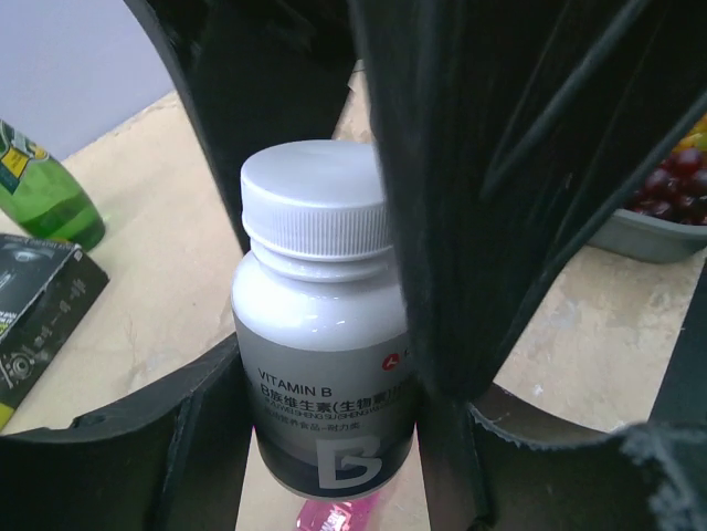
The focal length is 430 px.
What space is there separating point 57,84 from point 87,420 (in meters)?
0.618

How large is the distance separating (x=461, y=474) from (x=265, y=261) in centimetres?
5.7

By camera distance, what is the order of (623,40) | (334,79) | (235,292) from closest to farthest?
(623,40) < (235,292) < (334,79)

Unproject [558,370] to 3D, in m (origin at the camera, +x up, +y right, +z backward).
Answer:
(-0.077, 0.151, -0.328)

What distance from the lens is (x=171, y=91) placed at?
2.141 feet

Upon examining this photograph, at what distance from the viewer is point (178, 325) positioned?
1.274 feet

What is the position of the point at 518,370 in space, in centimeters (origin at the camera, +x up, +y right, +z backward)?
(-7.8, 12.2, -33.1)

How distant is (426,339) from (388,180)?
0.025m

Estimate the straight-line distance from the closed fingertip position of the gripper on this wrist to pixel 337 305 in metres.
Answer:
0.060

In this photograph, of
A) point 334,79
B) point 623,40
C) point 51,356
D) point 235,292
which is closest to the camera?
point 623,40

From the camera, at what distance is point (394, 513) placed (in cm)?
28.0

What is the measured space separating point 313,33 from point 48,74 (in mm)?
554

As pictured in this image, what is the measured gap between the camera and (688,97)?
0.202 feet

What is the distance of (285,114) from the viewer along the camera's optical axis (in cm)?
13.5

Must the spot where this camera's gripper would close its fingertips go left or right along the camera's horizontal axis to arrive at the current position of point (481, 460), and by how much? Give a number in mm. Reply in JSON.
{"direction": "right", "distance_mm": 27}

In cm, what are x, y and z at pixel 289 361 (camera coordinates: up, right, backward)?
(-2.0, -1.5, -9.4)

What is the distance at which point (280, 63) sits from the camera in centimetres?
13.0

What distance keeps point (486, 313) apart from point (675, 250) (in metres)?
0.368

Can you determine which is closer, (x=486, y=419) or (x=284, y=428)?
(x=486, y=419)

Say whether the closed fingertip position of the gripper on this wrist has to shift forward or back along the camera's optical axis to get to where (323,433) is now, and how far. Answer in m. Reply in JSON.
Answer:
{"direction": "back", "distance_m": 0.043}

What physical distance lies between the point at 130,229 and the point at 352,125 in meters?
0.290

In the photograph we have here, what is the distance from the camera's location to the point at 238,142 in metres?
0.128

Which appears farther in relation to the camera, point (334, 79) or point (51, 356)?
point (51, 356)

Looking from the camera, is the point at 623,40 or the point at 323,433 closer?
the point at 623,40

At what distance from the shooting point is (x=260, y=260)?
0.305 ft

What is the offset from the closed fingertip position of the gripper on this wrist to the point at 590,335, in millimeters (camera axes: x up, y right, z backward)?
(-29, 192, -194)

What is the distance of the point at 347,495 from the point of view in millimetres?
120
